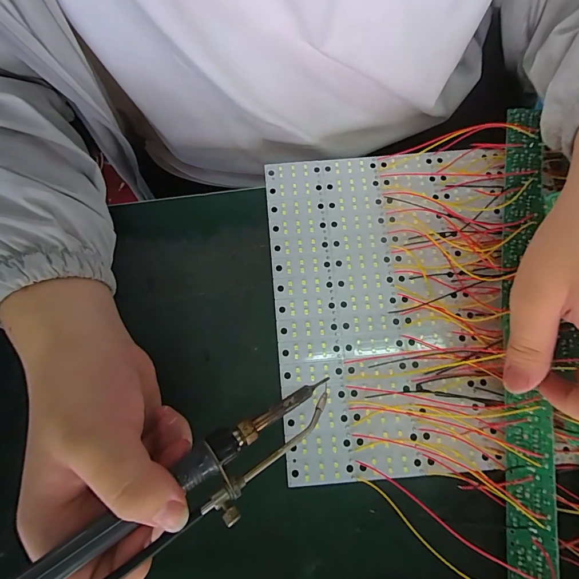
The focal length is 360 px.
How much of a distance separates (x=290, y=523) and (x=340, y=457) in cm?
5.2

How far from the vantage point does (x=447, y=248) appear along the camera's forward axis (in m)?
0.277

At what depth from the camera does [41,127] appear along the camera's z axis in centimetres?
23.7

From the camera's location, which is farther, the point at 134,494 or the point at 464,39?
the point at 464,39

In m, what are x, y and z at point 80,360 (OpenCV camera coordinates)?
(-0.111, 0.038, 0.189)

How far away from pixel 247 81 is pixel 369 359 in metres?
0.214

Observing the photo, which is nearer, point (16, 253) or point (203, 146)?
point (16, 253)

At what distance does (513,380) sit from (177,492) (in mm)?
198

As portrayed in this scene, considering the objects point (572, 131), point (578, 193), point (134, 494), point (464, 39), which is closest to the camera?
point (134, 494)

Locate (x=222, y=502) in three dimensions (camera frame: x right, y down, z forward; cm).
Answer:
(-3.4, 10.7, 18.0)

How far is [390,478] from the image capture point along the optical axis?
0.237 metres

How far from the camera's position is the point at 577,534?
0.750ft

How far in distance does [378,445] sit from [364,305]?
9.7cm

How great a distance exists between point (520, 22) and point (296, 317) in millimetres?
296

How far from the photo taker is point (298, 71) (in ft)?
0.836

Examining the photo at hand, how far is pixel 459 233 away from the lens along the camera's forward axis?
0.278m

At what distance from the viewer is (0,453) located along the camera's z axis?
0.251 m

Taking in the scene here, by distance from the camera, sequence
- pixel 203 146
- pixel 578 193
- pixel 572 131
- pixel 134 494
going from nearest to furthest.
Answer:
pixel 134 494
pixel 578 193
pixel 572 131
pixel 203 146

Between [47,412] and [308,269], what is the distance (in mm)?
181

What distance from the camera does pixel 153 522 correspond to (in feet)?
0.524

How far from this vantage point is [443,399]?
25.2 cm

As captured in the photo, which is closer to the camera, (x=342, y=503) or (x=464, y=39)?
(x=342, y=503)

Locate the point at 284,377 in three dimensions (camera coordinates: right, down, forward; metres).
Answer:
(-0.003, 0.063, 0.255)
